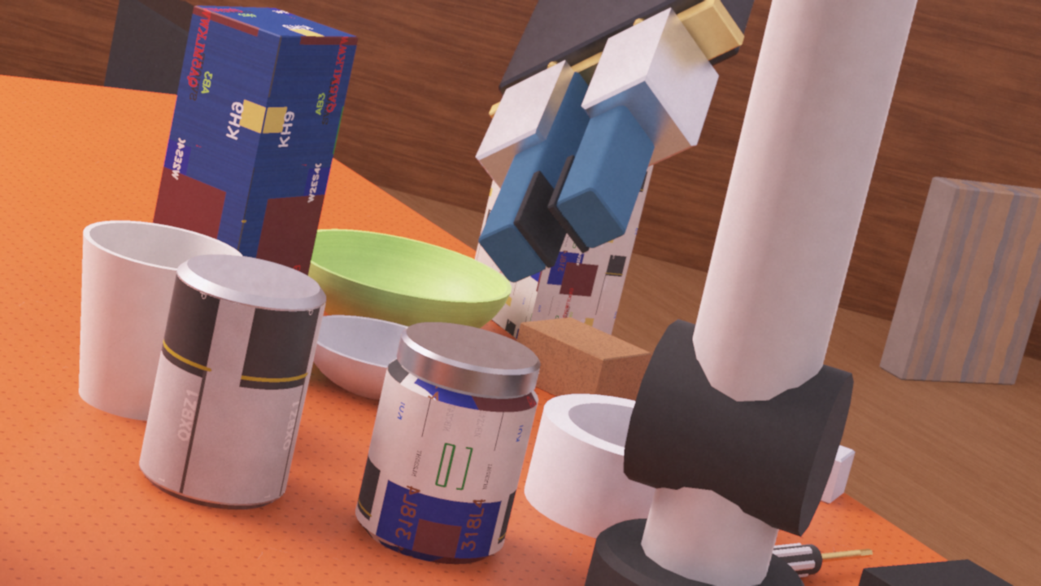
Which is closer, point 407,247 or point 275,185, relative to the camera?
point 275,185

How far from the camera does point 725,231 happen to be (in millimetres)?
1005

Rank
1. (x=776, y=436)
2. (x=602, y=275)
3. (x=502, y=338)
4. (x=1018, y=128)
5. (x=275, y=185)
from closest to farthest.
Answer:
1. (x=776, y=436)
2. (x=502, y=338)
3. (x=275, y=185)
4. (x=602, y=275)
5. (x=1018, y=128)

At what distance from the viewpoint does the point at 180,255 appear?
122.0cm

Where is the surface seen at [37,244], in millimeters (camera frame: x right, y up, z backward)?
(-316, 32, -1447)

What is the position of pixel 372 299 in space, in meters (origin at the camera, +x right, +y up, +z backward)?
(-0.091, -0.004, -1.371)

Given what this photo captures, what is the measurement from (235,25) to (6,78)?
0.72 metres

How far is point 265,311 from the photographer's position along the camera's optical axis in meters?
1.05

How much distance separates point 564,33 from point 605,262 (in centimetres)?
76.9

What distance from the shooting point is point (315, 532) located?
3.541 ft

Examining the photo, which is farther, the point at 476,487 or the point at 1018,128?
the point at 1018,128

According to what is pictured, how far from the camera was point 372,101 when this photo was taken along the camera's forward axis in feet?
15.78

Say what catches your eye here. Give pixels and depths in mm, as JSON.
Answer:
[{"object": "jar", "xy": [449, 443], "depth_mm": 1055}, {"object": "can", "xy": [232, 381], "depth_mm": 1059}]

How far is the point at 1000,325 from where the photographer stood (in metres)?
4.34

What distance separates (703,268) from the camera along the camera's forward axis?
15.634ft

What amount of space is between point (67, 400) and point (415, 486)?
8.87 inches

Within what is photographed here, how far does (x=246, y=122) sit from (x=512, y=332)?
1.014ft

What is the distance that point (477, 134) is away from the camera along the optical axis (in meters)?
4.79
